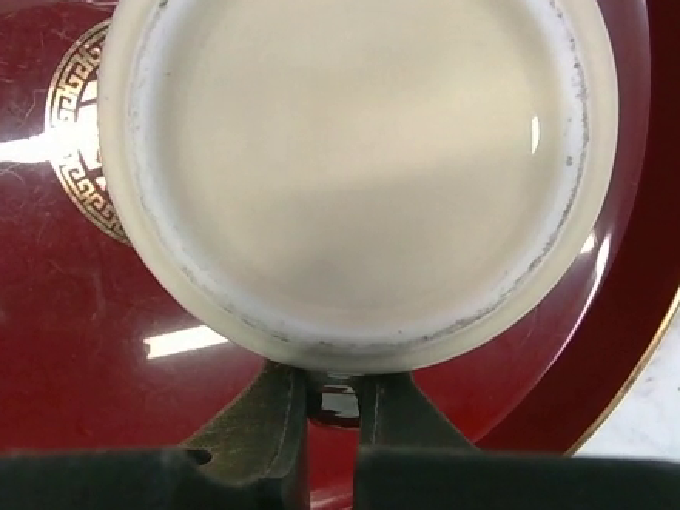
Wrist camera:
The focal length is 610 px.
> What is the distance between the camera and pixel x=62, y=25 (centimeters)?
Approx. 17.0 cm
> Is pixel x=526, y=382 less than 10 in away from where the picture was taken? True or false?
True
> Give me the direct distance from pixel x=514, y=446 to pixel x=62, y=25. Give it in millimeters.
Approx. 184 mm
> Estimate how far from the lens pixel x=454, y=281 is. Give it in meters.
Approx. 0.100 m
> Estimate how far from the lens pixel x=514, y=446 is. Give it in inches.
Approx. 7.6 in
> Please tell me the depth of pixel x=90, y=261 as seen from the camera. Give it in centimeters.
Approx. 18.9 cm
